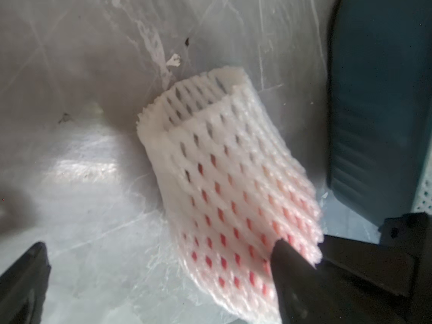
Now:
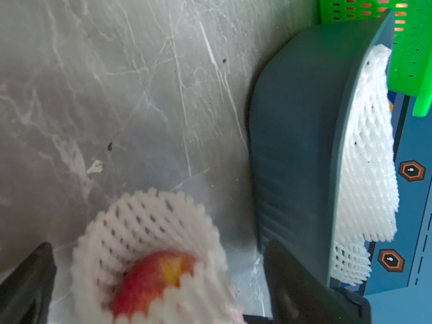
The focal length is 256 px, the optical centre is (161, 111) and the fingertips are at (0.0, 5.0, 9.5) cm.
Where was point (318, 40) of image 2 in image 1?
out of view
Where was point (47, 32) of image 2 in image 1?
out of view
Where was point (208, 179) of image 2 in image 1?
[281, 96]
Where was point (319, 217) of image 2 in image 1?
[412, 140]
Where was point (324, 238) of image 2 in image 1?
[415, 167]
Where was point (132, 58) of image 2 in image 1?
out of view
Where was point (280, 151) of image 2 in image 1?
[369, 67]
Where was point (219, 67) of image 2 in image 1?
out of view
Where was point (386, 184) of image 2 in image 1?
out of view
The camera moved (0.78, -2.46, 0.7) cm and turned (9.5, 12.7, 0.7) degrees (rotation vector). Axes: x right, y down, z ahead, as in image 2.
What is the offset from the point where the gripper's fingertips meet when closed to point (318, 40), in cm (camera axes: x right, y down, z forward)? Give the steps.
Same point in image 1: out of view, so can't triangulate
Estimated depth ≈ 19.5 cm
Right of the camera ≈ 12.1 cm
Down from the camera ≈ -5.1 cm
From the fingertips = (right, down, depth) - fingertips = (12.1, -5.1, 19.5) - (0.0, 5.0, 9.5) = (12.1, -10.1, 10.0) cm
Between the fingers? no
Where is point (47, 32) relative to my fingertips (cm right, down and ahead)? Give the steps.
Same point in image 1: out of view, so can't triangulate
Estimated depth ≈ 8.7 cm
Right of the camera ≈ -3.9 cm
Down from the camera ≈ -2.5 cm
From the fingertips = (right, down, depth) - fingertips = (-3.9, -2.5, 8.7) - (0.0, 5.0, 9.5) = (-3.9, -7.5, -0.8) cm
Between the fingers? no
